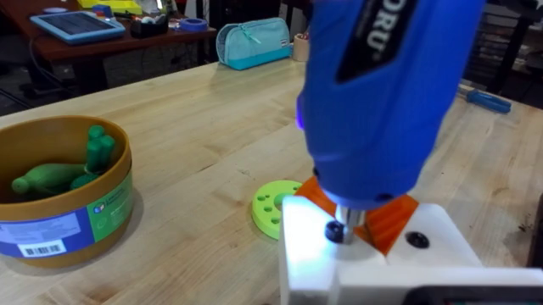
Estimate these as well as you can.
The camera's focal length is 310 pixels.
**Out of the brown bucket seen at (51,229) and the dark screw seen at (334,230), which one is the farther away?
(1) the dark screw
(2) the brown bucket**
(2)

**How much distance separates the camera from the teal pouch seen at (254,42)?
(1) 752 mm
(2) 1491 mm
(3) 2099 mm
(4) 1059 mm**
(1)

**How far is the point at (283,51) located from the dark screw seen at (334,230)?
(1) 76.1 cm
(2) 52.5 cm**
(1)

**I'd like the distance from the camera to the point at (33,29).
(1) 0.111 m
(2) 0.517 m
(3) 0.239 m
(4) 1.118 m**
(4)

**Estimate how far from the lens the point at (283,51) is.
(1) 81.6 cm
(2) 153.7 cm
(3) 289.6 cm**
(1)

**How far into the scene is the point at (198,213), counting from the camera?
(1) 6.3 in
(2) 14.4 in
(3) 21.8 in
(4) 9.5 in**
(2)

